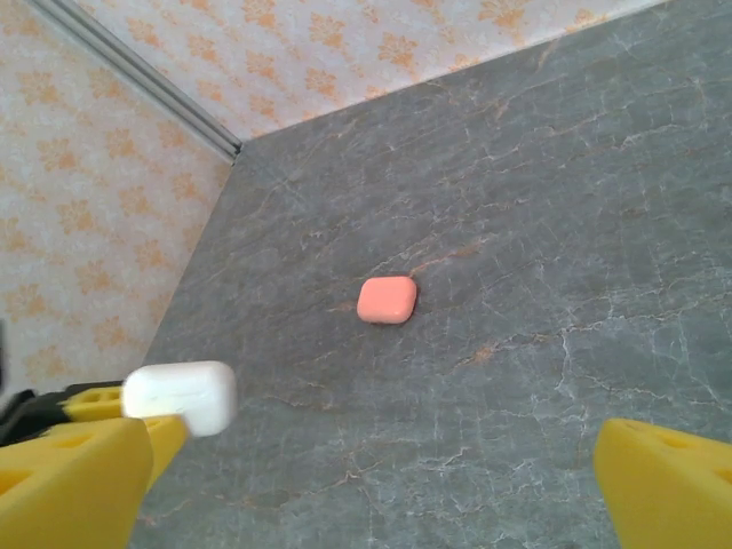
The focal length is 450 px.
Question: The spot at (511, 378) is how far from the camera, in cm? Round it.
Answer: Around 33cm.

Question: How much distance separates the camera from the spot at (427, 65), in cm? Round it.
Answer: Somewhere near 57cm.

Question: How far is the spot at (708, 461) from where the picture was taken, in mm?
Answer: Looks like 71mm.

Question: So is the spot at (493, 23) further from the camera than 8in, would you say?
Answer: Yes

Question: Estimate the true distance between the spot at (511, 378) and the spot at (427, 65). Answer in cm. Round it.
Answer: Just about 42cm.

